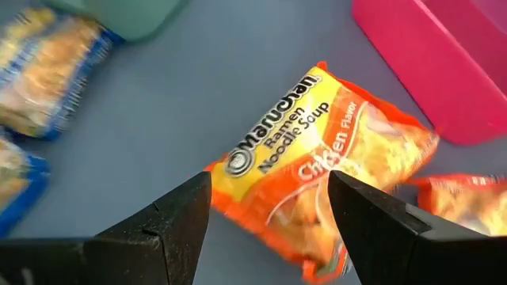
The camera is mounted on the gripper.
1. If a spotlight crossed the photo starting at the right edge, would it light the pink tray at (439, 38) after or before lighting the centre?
before
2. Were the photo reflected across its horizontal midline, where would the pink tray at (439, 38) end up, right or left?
right
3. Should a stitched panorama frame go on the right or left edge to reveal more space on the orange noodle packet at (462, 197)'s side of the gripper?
right
